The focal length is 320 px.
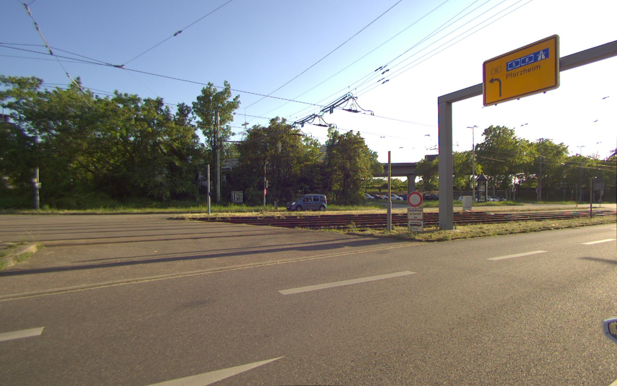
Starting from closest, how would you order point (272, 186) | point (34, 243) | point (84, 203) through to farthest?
point (34, 243)
point (84, 203)
point (272, 186)

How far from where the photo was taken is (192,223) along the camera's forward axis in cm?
1505

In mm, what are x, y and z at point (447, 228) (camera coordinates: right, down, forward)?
(6003, 1407, 13908)

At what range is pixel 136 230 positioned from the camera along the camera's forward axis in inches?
478

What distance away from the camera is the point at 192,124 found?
3794cm

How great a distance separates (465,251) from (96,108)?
109ft

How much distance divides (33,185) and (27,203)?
10.9 ft

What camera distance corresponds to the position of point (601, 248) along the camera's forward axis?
30.9ft

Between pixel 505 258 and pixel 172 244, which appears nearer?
pixel 505 258

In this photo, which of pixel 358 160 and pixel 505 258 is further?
pixel 358 160

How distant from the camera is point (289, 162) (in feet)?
161

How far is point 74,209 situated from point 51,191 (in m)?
5.47

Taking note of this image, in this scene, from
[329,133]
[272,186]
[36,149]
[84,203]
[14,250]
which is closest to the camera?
[14,250]

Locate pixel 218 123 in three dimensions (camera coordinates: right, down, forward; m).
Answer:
(-11.58, -8.72, 39.77)

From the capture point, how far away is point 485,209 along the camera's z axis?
112 ft

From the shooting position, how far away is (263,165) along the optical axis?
1872 inches

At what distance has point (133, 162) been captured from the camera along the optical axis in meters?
33.1

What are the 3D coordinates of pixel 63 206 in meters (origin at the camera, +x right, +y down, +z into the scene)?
(-21.85, 0.90, 27.92)

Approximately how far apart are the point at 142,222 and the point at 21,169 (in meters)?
23.9

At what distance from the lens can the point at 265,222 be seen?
56.1 feet

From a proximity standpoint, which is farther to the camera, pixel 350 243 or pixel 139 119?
pixel 139 119

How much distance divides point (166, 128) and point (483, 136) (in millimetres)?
72750

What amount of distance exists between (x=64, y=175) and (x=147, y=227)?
22613mm
